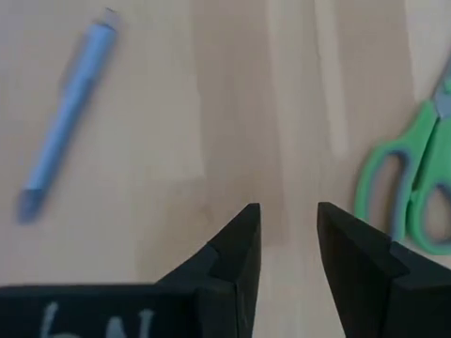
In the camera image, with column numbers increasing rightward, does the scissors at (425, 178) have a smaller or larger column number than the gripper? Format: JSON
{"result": "larger"}
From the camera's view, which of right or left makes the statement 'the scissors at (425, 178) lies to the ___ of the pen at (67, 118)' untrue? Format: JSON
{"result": "left"}
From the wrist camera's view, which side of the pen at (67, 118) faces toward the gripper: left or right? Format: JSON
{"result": "right"}
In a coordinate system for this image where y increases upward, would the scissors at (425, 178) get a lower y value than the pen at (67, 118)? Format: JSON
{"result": "yes"}
